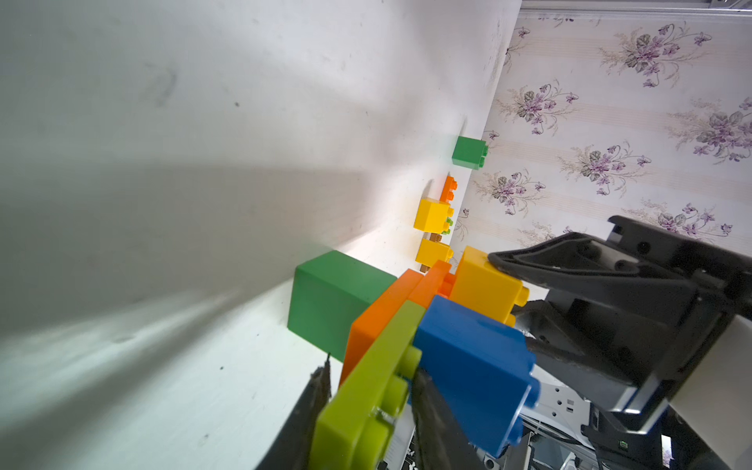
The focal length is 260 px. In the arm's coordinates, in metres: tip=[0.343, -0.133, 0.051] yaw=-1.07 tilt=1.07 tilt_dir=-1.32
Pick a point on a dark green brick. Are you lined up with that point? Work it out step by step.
Dark green brick: pixel (329, 301)
Where the gripper would land if it went straight down: (272, 319)
Error right in the picture ≈ 0.016 m
Error up in the picture ≈ 0.005 m
Picture right, in the arm's axes = (cos(yaw), sin(yaw)) = (cos(-1.07), sin(-1.07)) = (0.480, -0.877)
Picture up, in the arm's axes = (-sin(yaw), cos(yaw)) = (0.877, 0.480)
Move = error right × picture right + error up × picture up = 0.016 × (0.480, -0.877) + 0.005 × (0.877, 0.480) = (0.012, -0.012) m
New position = tip + move = (0.343, -0.133) + (0.012, -0.012) = (0.355, -0.145) m
Distance to move = √(0.012² + (-0.012)²) = 0.017 m
Lined up (within 0.02 m)? 0.017 < 0.02, so yes
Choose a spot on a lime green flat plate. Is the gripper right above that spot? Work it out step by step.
Lime green flat plate: pixel (366, 407)
Where the gripper would land if it went straight down: (272, 319)
Error right in the picture ≈ -0.016 m (measured in the arm's xy plane; from this camera angle, the point appears right of the landing spot)
Error up in the picture ≈ 0.031 m (measured in the arm's xy plane; from this camera angle, the point appears below the landing spot)
Picture right, in the arm's axes = (cos(yaw), sin(yaw)) = (cos(-1.07), sin(-1.07)) = (0.480, -0.877)
Picture up, in the arm's axes = (-sin(yaw), cos(yaw)) = (0.877, 0.480)
Move = error right × picture right + error up × picture up = -0.016 × (0.480, -0.877) + 0.031 × (0.877, 0.480) = (0.020, 0.029) m
New position = tip + move = (0.343, -0.133) + (0.020, 0.029) = (0.363, -0.104) m
Distance to move = √(0.020² + 0.029²) = 0.035 m
Lined up (within 0.02 m)? 0.035 ≥ 0.02, so no
